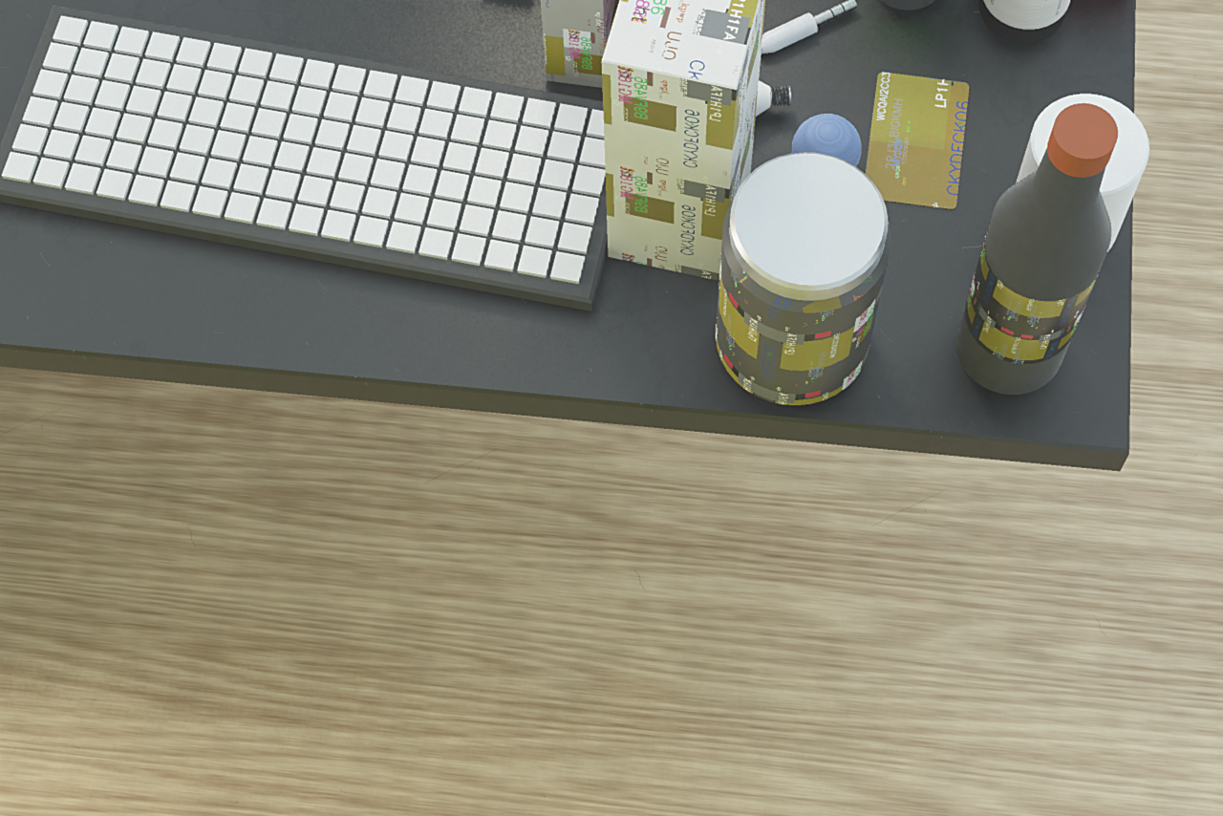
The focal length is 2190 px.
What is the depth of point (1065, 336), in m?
1.157
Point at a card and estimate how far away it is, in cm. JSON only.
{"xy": [917, 139], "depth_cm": 127.5}
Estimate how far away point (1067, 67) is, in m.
1.294
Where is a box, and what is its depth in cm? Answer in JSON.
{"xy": [678, 126], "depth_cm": 109.8}
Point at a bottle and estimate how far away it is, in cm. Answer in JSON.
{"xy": [1040, 259], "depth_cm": 107.5}
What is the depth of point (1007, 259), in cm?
108.7
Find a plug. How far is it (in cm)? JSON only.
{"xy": [802, 27], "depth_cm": 129.4}
